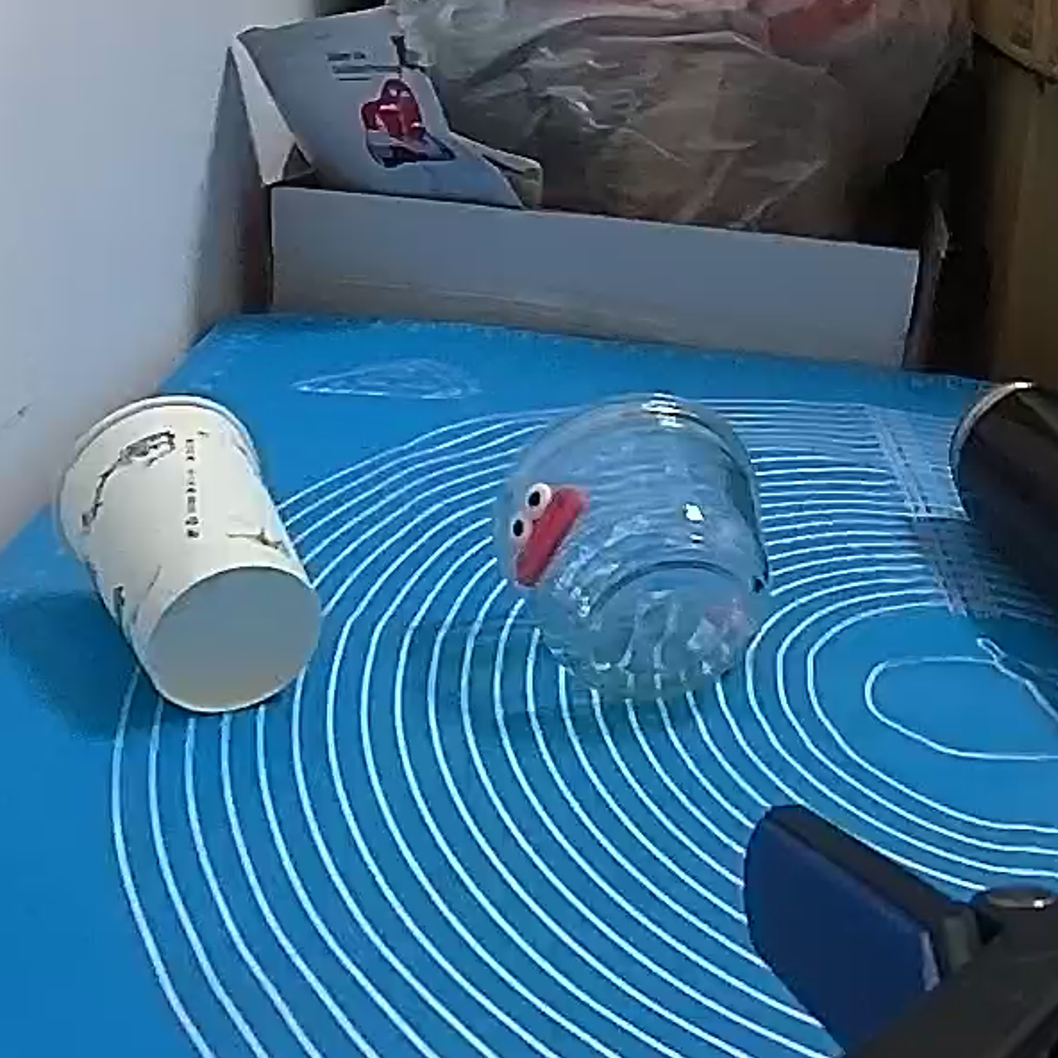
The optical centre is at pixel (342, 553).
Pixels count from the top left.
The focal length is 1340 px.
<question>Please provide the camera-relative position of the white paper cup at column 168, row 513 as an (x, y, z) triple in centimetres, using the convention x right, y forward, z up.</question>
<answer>[-4.8, 37.1, -0.3]</answer>
